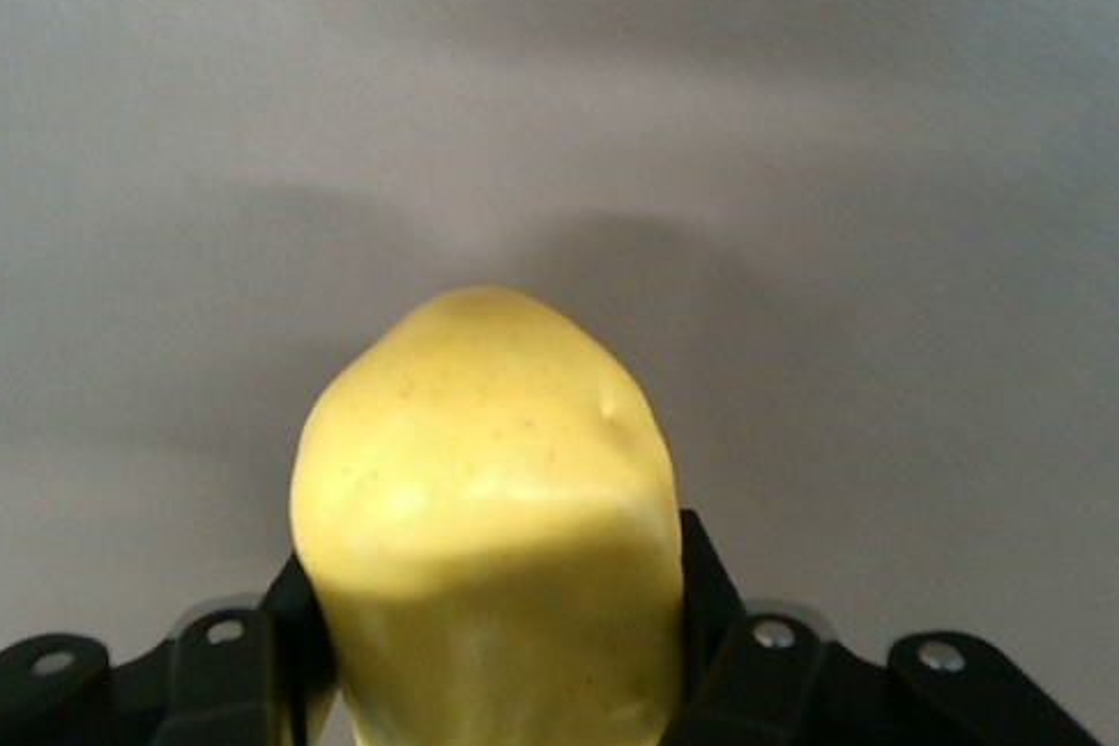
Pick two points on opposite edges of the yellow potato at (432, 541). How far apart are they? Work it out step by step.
Actual size: about 5.4 cm
Edge pixels: (295, 541), (678, 541)
Apparent size = 678 - 295 = 383 px
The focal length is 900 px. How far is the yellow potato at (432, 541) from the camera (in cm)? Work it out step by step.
Depth = focal length * actual size / apparent size = 900 * 5.4 / 383 = 12.7 cm
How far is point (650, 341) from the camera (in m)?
0.174
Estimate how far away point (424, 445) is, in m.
0.119
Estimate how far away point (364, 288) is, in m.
0.171
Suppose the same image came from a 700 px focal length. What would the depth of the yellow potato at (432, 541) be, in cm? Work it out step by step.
Depth = focal length * actual size / apparent size = 700 * 5.4 / 383 = 9.9 cm
